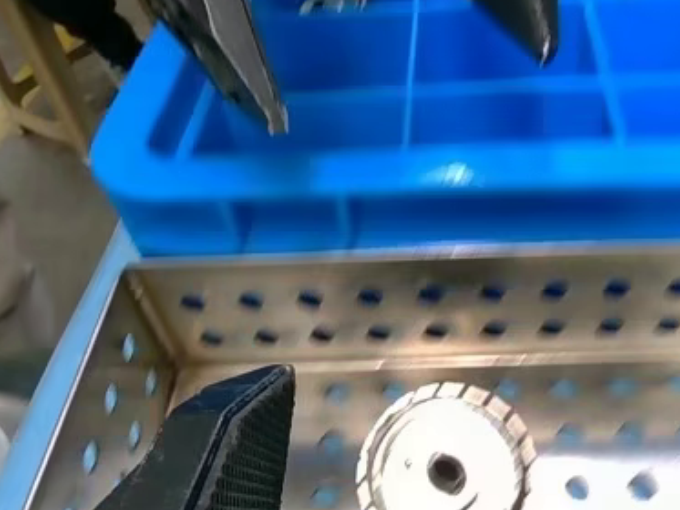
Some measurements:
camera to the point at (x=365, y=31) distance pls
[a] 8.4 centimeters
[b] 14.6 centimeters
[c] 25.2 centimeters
c
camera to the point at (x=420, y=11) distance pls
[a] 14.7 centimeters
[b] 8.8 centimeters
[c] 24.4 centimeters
c
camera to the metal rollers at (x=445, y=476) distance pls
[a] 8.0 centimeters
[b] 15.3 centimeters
b
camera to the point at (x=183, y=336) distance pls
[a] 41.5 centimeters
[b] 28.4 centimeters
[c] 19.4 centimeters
c
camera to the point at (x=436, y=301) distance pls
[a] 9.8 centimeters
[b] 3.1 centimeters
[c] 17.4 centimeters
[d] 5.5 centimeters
c
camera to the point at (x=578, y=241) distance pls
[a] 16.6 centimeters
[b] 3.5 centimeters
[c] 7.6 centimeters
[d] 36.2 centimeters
a
